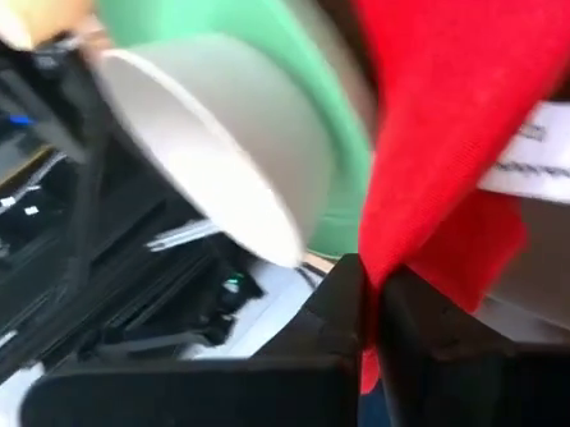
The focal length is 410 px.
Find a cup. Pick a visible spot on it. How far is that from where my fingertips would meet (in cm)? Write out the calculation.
Where the fingertips would meet: at (364, 268), depth ≈ 10.9 cm
Cup: at (219, 118), depth ≈ 18.7 cm
Forward = object depth - fingertip depth = 18.7 - 10.9 = 7.8 cm
Right of the fingertips ≈ -5.8 cm
Down from the fingertips ≈ -5.5 cm
Distance = √(forward² + right² + down²) = √(7.8² + (-5.8)² + (-5.5)²) = 11.2 cm
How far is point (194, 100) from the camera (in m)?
0.186
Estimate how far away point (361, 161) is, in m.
0.245
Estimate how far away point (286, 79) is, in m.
0.226
